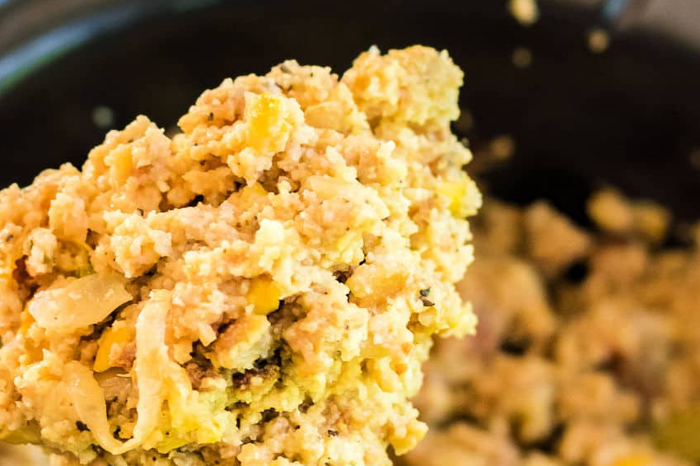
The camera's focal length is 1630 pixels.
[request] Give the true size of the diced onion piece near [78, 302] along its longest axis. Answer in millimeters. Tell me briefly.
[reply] A ruler laid along the diced onion piece near [78, 302] would read about 14 millimetres.
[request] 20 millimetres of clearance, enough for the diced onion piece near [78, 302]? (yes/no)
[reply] Yes.
